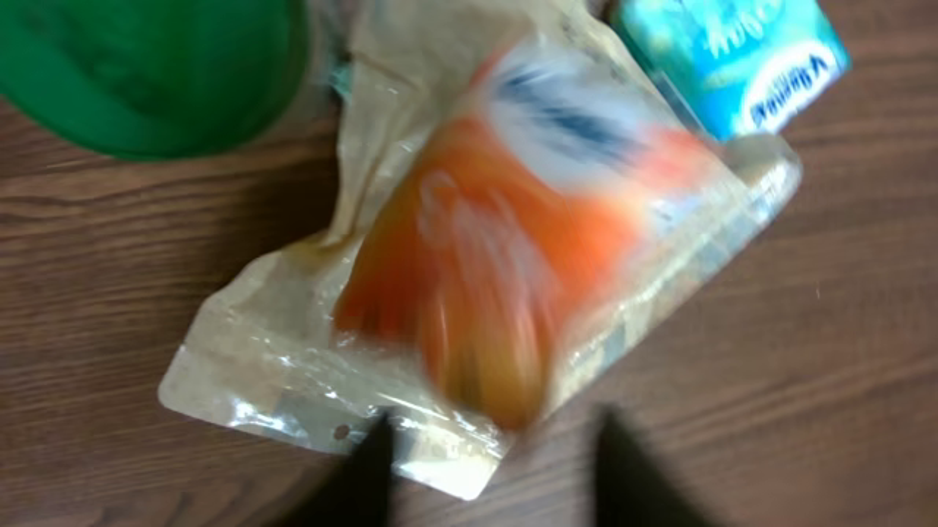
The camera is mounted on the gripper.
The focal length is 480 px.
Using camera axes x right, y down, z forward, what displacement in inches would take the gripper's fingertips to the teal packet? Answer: (3.7, -4.1, 2.7)
